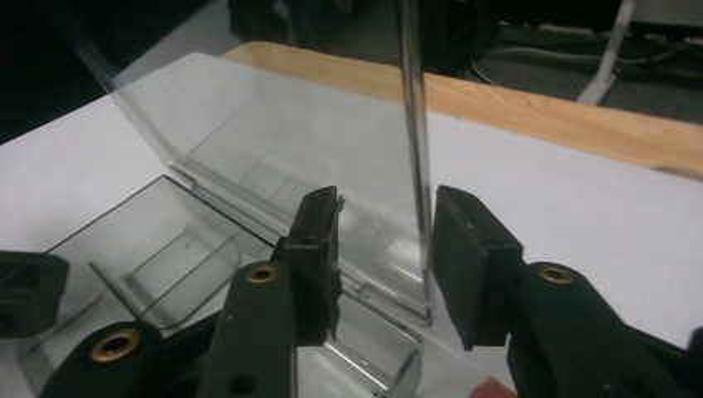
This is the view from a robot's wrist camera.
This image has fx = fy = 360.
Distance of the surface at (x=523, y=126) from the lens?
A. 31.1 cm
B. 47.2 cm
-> A
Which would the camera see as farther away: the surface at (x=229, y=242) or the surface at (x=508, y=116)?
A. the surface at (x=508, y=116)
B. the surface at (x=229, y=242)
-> A
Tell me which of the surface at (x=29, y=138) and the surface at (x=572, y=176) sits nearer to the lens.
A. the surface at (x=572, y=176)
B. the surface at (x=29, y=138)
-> A
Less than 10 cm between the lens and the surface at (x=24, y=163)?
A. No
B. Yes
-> A
